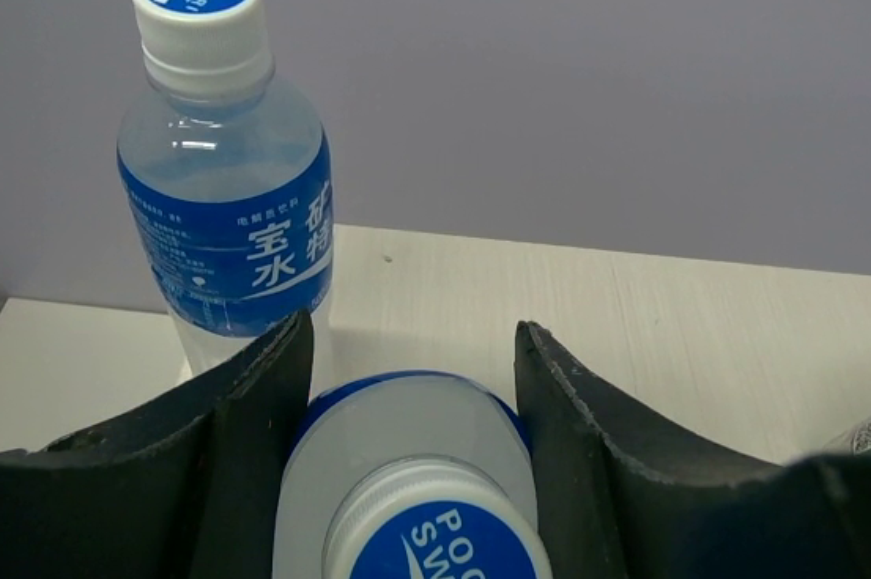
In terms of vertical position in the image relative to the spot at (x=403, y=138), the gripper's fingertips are further down.
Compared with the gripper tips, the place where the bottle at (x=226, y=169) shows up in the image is higher.
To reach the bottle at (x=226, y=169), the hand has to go left.
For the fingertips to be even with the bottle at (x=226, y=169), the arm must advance 0.042 meters.
